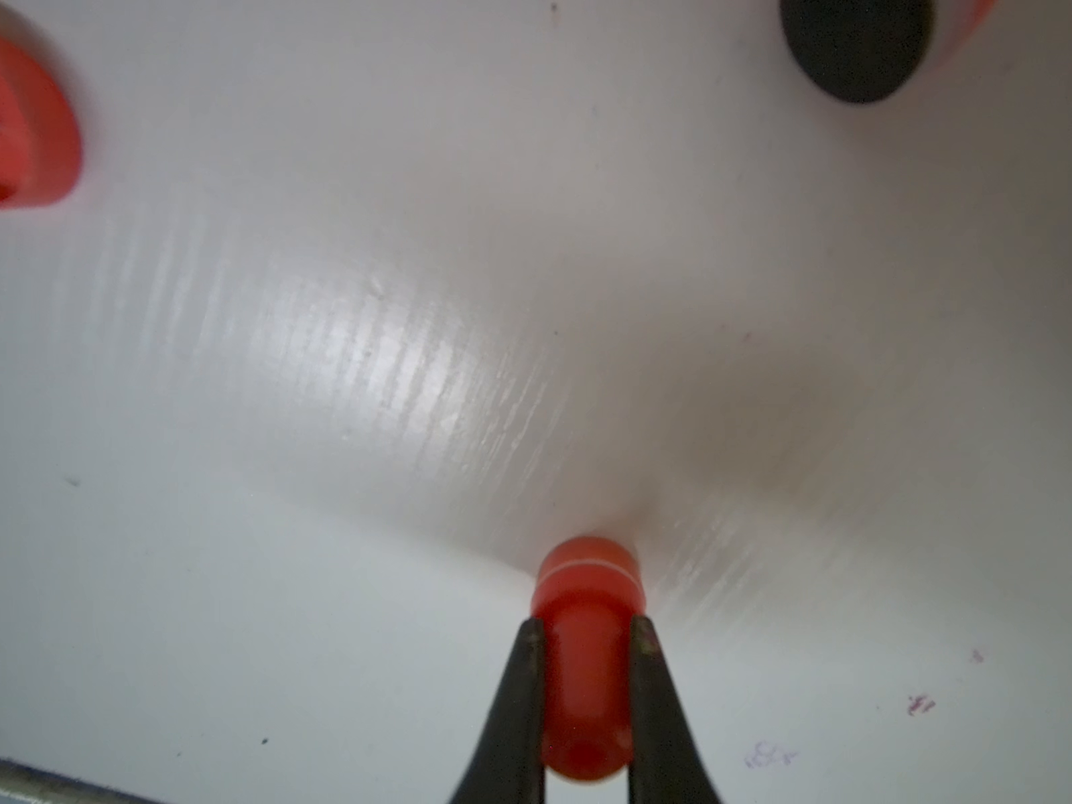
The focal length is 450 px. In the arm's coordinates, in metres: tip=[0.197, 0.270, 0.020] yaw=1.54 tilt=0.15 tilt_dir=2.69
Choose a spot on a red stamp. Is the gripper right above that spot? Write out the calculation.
Red stamp: at (585, 591)
Where the gripper would land: (584, 585)
Error right in the image ≈ 0.000 m
Error up in the image ≈ 0.013 m
Image right, in the arm's axes = (cos(yaw), sin(yaw)) = (cos(1.54), sin(1.54)) = (0.031, 1.000)
Image up, in the arm's axes = (-sin(yaw), cos(yaw)) = (-1.000, 0.031)
Move = error right × image right + error up × image up = 0.000 × (0.031, 1.000) + 0.013 × (-1.000, 0.031) = (-0.013, 0.000) m
New position = tip + move = (0.197, 0.270) + (-0.013, 0.000) = (0.184, 0.270) m
Distance to move = √((-0.013)² + 0.000²) = 0.013 m
Lined up (within 0.02 m)? 0.013 < 0.02, so yes
